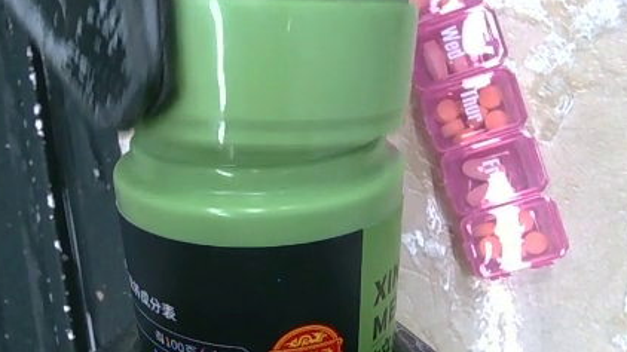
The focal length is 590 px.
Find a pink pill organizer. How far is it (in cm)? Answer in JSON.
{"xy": [468, 97], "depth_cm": 25.0}
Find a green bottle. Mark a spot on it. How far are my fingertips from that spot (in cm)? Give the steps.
Where the fingertips would meet: at (272, 326), depth ~ 14.9 cm
Green bottle: at (260, 187), depth ~ 8.3 cm
Forward = object depth - fingertip depth = 8.3 - 14.9 = -6.6 cm
Right of the fingertips ~ -0.1 cm
Down from the fingertips ~ -2.7 cm
Straight-line distance = sqrt(forward**2 + right**2 + down**2) = sqrt((-6.6)**2 + (-0.1)**2 + (-2.7)**2) = 7.1 cm
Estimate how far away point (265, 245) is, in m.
0.08
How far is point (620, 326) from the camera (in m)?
0.26
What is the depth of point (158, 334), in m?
0.10
